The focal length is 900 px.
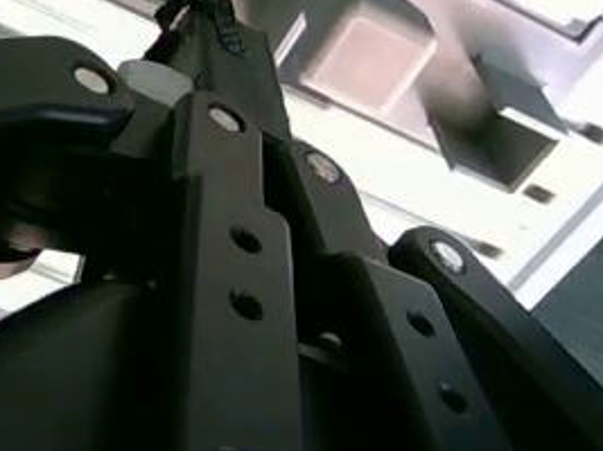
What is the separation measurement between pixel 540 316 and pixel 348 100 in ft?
4.911

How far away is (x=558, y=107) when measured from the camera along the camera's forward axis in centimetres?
43.0

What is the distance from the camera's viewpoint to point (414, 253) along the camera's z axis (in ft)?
0.411

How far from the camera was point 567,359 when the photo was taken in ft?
0.389

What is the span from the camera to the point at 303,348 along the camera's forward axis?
102 millimetres

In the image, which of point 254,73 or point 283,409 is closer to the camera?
point 283,409

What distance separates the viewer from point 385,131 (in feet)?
1.407

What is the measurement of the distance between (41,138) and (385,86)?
0.496 ft

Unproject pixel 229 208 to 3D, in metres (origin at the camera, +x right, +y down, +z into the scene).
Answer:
(-0.008, -0.002, 0.101)

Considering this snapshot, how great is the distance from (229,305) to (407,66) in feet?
0.540

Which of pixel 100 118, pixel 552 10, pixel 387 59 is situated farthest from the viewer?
pixel 552 10

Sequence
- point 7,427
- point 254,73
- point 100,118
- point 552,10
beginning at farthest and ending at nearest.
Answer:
1. point 552,10
2. point 254,73
3. point 100,118
4. point 7,427

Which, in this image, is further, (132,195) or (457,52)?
(457,52)

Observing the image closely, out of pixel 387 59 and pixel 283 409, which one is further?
pixel 387 59

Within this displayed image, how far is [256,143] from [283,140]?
0.48 inches

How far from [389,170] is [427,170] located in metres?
0.018

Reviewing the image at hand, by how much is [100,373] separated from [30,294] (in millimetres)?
409

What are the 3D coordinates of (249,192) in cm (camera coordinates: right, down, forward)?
(-0.6, -0.4, 10.8)

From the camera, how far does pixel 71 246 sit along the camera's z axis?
0.114m

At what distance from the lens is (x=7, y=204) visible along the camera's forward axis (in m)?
0.108

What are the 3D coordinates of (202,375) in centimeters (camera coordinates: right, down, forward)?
(-0.8, 1.3, 7.7)

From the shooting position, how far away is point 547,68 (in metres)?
0.409

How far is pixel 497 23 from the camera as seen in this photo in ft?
1.285
